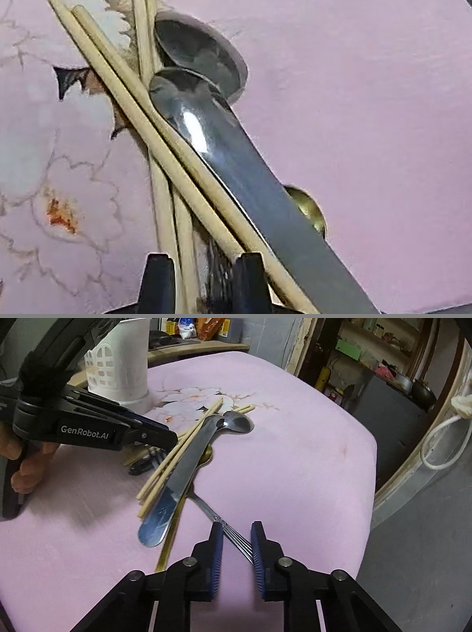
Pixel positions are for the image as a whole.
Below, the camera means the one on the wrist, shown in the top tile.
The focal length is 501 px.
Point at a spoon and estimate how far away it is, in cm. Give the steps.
Location: (200, 55)
Edges: (153, 25), (246, 81)
Size in pixels = √((246 − 153)² + (81 − 25)²) = 109 px
Actual size ≈ 4.1 cm
Depth = focal length × actual size ÷ size in pixels = 501 × 4.1 ÷ 109 = 18.8 cm
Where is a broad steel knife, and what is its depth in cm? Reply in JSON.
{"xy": [278, 213], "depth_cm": 14.7}
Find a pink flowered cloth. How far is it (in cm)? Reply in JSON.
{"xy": [400, 51], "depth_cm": 21.7}
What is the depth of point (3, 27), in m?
0.167
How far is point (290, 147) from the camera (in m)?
0.169
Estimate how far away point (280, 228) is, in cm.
14.4
